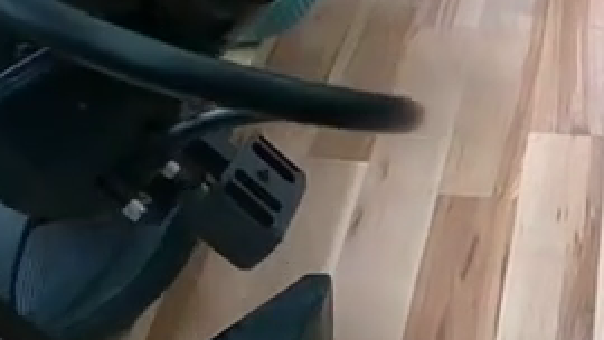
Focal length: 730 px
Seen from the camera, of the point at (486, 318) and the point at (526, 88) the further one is the point at (526, 88).
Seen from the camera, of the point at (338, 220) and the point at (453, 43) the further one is the point at (453, 43).
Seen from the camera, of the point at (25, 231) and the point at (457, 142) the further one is the point at (457, 142).
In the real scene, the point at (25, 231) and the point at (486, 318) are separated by 0.210m, point to point.
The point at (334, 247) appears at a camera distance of 0.392m.
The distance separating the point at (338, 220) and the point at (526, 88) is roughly 0.142m.
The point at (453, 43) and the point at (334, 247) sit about 0.169m from each other.
